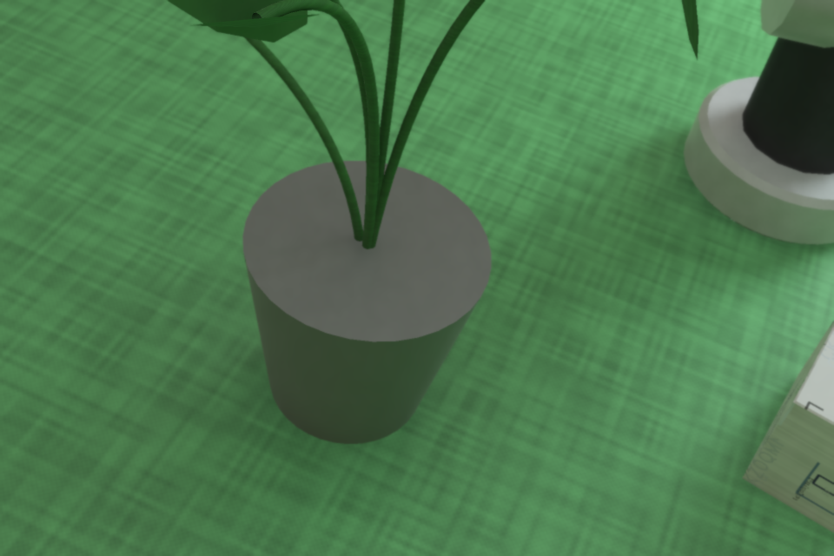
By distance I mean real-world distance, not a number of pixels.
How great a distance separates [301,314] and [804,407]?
8.53 inches

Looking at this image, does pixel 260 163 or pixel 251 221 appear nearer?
pixel 251 221

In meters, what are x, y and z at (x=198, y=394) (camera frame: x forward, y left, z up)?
(0.501, 0.099, -0.053)

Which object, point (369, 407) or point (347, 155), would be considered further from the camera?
point (347, 155)

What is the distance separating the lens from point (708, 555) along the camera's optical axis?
1.587 ft

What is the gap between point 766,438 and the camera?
50.8 cm

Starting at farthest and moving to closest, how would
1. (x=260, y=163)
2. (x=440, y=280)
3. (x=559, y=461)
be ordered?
(x=260, y=163), (x=559, y=461), (x=440, y=280)

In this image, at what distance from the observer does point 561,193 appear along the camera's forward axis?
631 mm

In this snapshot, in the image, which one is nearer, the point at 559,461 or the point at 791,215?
the point at 559,461

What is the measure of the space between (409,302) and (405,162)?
20.9 centimetres

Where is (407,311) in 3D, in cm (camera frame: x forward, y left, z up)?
(43.1, 0.4, -1.3)

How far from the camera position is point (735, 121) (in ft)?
2.107

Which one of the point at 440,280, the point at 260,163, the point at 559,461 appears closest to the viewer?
the point at 440,280

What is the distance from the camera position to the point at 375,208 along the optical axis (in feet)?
1.420

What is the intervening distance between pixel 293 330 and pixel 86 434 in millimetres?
117

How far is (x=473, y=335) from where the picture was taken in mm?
549

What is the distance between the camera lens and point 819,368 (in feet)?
1.587

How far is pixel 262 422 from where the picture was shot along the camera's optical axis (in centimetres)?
49.6

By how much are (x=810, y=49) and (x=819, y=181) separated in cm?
7.9

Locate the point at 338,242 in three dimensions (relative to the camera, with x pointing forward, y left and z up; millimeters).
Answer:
(450, 32, 14)

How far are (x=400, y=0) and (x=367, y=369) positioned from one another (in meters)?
0.148

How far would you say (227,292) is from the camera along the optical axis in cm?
54.4

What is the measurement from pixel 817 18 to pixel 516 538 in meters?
0.292
